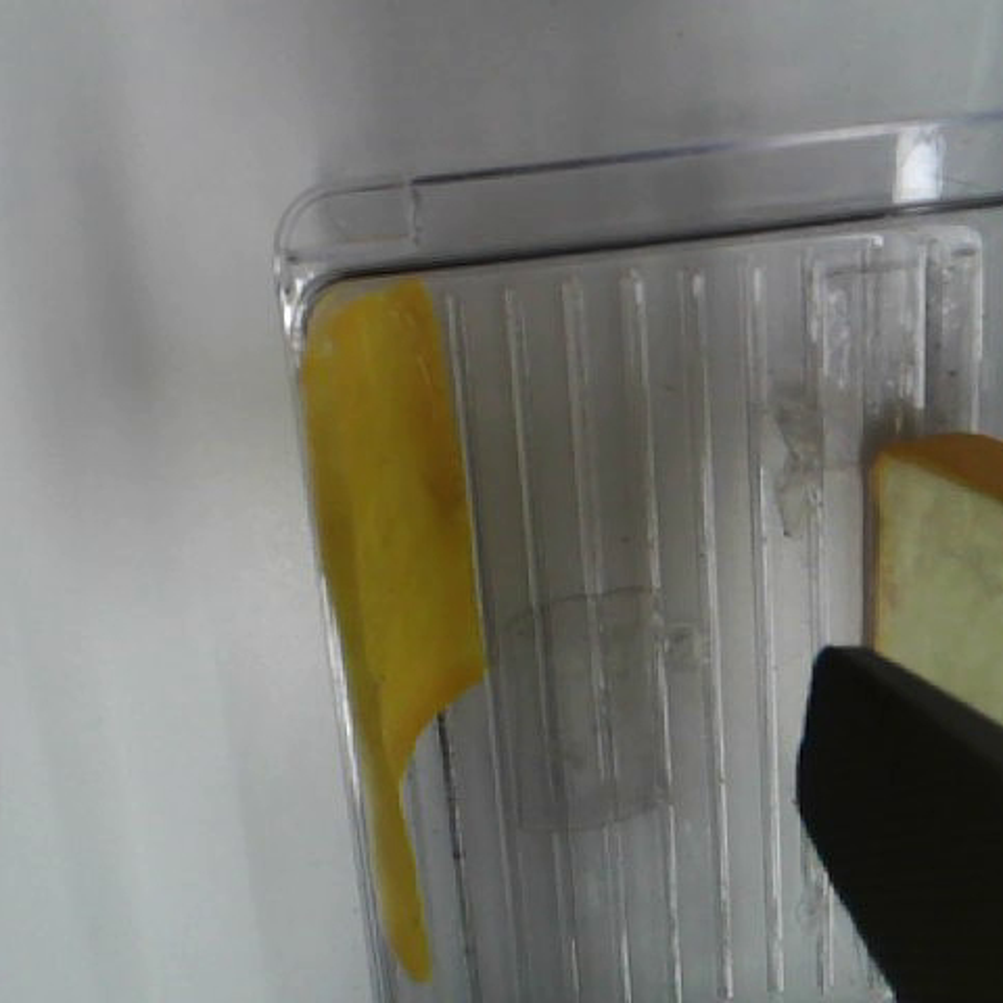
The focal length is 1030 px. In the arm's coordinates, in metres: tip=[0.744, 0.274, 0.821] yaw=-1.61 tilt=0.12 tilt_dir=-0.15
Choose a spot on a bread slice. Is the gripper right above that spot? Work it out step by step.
Bread slice: at (968, 506)
Going straight down, the gripper lands at: (384, 556)
Gap right in the picture ~ 0.098 m
Gap up in the picture ~ 0.012 m
Picture right, in the arm's axes = (cos(yaw), sin(yaw)) = (cos(-1.61), sin(-1.61)) = (-0.039, -0.999)
Picture up, in the arm's axes = (-sin(yaw), cos(yaw)) = (0.999, -0.039)
Move = gap right * picture right + gap up * picture up = 0.098 * (-0.039, -0.999) + 0.012 * (0.999, -0.039) = (0.008, -0.098) m
Target = tip + move = (0.744, 0.274) + (0.008, -0.098) = (0.752, 0.176) m
Distance to move = sqrt(0.008**2 + (-0.098)**2) = 0.098 m
Lined up (within 0.02 m)? 0.098 >= 0.02, so no
